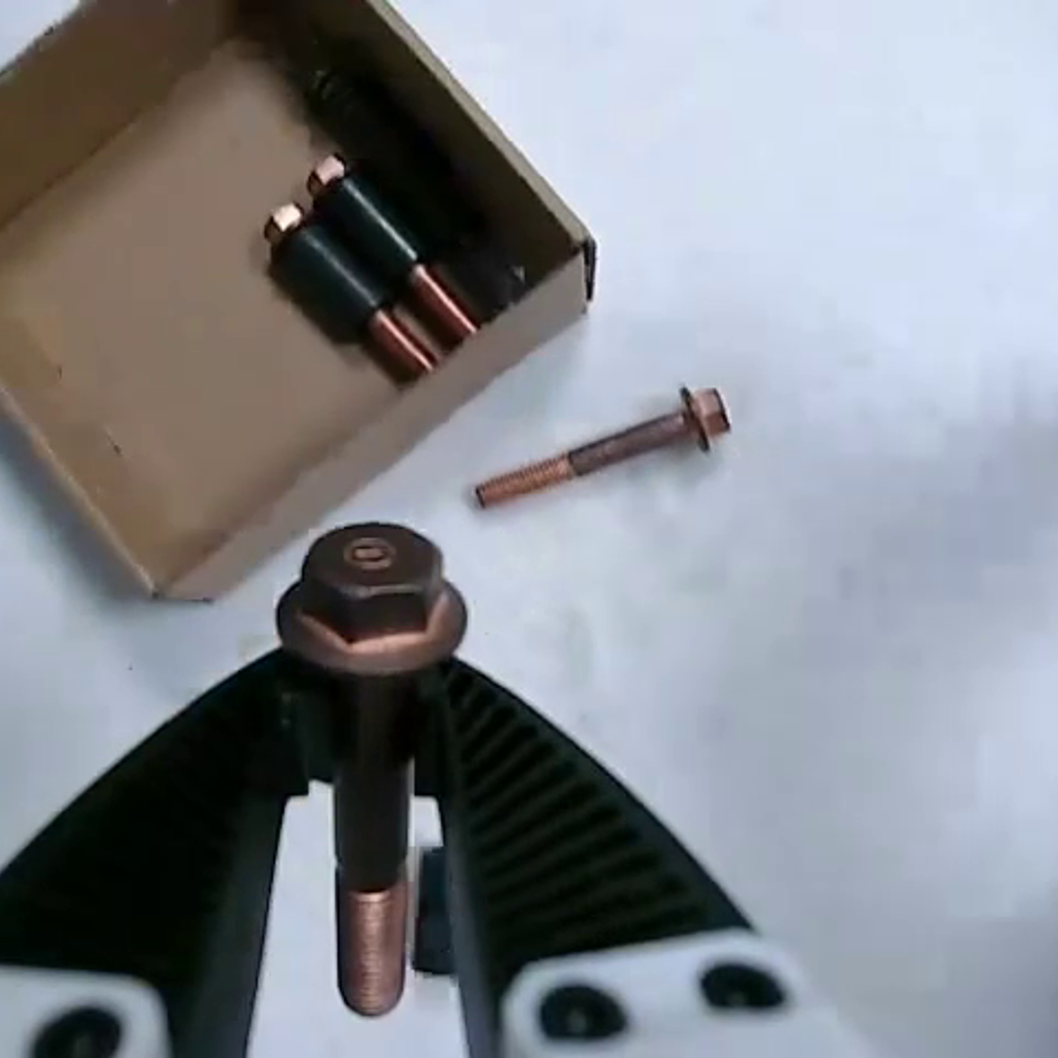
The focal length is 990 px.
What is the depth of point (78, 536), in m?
0.325
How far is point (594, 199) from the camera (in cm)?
30.6
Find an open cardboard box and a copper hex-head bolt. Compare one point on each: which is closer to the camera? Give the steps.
Open cardboard box: pixel (87, 309), depth ~ 33.1 cm
Copper hex-head bolt: pixel (373, 761), depth ~ 12.8 cm
Comparison: 12.8 < 33.1
Closer: copper hex-head bolt
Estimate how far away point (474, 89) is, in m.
0.316
